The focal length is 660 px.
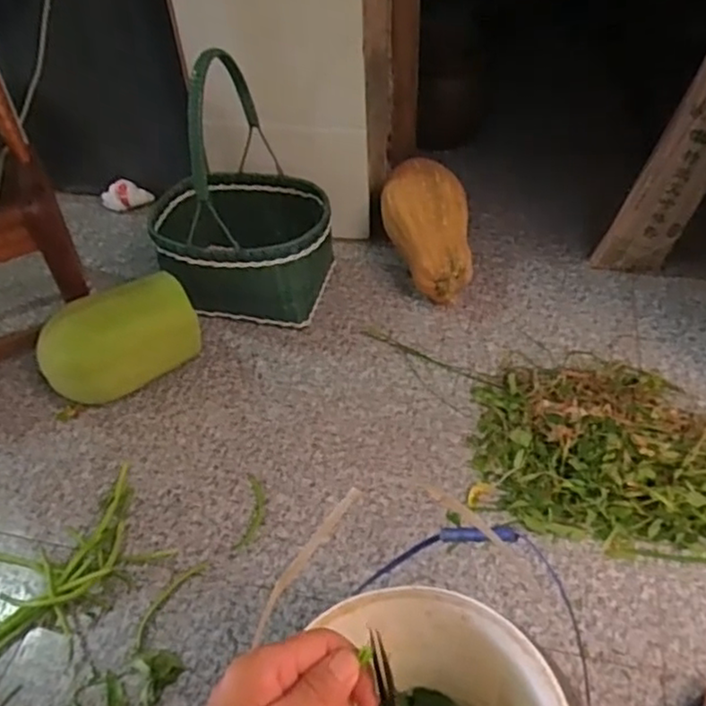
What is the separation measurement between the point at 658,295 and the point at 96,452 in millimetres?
1005

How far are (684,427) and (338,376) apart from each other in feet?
1.775

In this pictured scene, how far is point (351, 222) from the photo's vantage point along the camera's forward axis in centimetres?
133.4

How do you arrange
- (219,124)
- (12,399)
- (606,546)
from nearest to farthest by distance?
(606,546)
(12,399)
(219,124)

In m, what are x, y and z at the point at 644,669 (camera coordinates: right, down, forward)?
(0.344, 0.373, 0.779)

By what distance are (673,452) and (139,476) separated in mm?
779

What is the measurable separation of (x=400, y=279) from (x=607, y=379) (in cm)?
42.5

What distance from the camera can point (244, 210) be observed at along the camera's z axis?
1.284 metres

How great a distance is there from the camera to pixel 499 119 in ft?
4.912

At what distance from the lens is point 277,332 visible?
1201 millimetres

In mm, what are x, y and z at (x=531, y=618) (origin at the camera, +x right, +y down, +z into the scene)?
(222, 331, 822)

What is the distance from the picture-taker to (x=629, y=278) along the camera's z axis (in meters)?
1.234

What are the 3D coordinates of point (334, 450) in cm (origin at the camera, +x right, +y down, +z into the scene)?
(-2.8, 14.9, 101.2)

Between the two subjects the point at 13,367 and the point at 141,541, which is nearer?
the point at 141,541

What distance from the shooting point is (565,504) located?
90.8 cm

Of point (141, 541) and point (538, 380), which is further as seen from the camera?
point (538, 380)

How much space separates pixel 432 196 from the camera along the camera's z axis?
3.939 ft

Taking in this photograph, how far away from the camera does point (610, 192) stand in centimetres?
136.7

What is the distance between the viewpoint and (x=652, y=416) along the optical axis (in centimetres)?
100.3

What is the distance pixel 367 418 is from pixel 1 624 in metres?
0.569

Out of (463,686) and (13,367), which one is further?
(13,367)

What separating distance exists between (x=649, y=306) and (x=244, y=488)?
77.5cm

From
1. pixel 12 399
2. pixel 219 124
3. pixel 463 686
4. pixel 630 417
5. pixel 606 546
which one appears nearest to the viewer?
pixel 463 686
